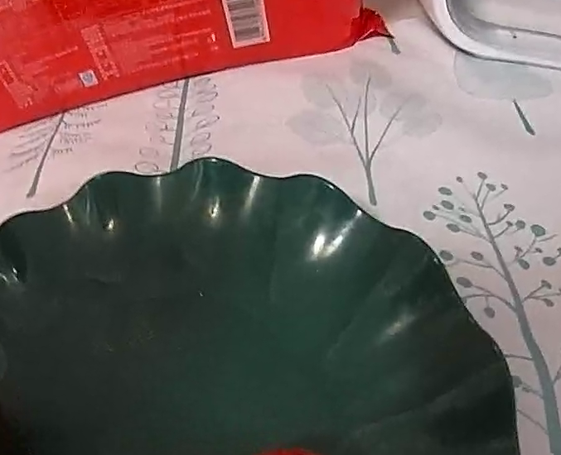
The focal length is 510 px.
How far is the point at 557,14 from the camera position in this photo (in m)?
0.261

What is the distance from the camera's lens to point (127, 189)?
0.206m

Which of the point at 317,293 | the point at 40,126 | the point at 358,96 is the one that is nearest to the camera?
the point at 317,293

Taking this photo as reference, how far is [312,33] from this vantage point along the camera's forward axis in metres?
0.296

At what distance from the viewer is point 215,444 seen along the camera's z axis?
0.146m

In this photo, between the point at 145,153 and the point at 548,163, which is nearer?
the point at 548,163

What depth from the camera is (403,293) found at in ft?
0.517

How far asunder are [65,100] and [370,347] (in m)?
0.254

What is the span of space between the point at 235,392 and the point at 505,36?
0.889ft

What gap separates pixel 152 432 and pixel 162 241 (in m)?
0.075

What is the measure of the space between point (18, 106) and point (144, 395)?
0.231 metres

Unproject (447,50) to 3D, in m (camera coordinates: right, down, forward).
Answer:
(0.105, -0.119, 0.301)

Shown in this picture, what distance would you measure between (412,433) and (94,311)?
0.125 meters

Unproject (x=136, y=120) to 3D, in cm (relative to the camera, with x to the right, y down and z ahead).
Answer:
(-8.3, -6.6, 28.7)

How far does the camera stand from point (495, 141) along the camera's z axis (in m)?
0.238

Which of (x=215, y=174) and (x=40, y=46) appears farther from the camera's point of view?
(x=40, y=46)

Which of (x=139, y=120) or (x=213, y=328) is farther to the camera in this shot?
(x=139, y=120)

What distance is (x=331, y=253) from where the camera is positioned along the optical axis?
0.174 metres

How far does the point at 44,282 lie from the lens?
19.3 centimetres

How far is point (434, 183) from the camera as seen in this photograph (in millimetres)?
221

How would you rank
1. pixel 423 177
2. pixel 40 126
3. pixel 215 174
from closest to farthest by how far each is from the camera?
pixel 215 174 < pixel 423 177 < pixel 40 126

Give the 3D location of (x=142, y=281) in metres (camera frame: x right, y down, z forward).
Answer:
(-0.053, 0.020, 0.190)

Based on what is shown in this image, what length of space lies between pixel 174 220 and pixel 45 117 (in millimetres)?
177
